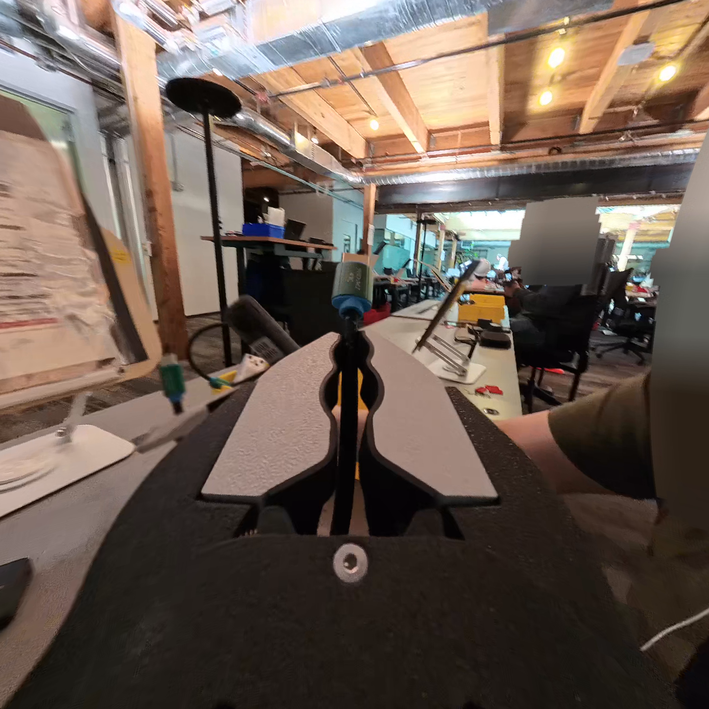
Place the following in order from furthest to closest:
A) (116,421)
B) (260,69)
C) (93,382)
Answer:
1. (260,69)
2. (116,421)
3. (93,382)

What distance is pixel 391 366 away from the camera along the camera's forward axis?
0.340ft

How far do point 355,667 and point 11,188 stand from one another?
572 millimetres

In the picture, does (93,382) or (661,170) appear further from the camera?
(661,170)

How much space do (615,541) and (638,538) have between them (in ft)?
0.351

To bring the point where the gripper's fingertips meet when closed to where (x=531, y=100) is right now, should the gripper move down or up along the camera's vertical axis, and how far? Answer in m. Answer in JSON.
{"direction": "up", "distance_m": 3.671}

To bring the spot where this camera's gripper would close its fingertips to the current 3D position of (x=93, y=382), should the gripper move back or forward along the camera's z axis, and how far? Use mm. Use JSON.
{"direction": "forward", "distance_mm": 239}

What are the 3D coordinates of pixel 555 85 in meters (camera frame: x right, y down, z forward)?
(2.669, -3.565, 3.942)

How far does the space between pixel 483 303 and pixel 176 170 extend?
4.951m

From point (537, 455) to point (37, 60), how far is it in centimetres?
471.9

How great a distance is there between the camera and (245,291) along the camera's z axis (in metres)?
2.688

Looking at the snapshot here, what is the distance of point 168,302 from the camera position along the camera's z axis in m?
2.836

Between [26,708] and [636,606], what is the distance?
1.369 ft

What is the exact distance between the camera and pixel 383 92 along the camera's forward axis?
12.013 ft

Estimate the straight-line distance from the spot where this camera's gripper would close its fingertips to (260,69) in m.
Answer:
3.560

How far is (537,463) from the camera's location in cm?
34.5

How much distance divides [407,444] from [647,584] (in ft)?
1.184

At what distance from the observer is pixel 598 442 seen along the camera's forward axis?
0.998 feet

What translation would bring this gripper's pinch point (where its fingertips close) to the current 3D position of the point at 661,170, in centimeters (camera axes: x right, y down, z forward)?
(465.3, -279.0, 436.8)

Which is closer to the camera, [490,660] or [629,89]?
[490,660]

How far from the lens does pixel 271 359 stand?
0.342 meters

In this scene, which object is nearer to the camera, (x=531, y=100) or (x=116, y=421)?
(x=116, y=421)

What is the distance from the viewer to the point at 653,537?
0.919 feet

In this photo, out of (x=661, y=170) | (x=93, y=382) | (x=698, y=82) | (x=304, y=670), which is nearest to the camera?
(x=304, y=670)

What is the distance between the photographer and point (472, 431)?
7.9 centimetres

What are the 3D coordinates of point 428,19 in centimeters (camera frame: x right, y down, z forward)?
(49.0, -220.3, 195.7)

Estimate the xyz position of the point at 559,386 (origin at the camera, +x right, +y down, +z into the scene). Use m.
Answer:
(1.896, 0.296, 2.754)
